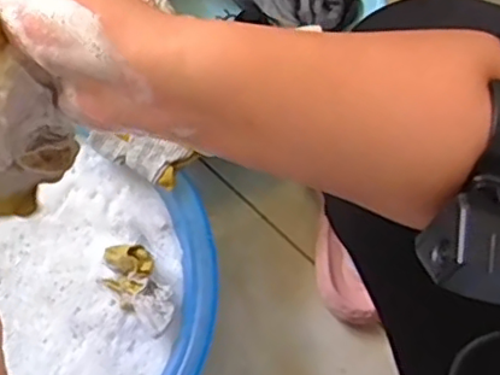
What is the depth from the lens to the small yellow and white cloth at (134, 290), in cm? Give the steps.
Edges: (107, 248), (167, 329)
Real size across the line of sight ≈ 9.5 cm
Size in the image = √((167 - 107)² + (329 - 248)²) = 101 px
Focal length ≈ 680 px
Distance = focal length · real size / size in the image = 680 · 9.5 / 101 = 64.0 cm
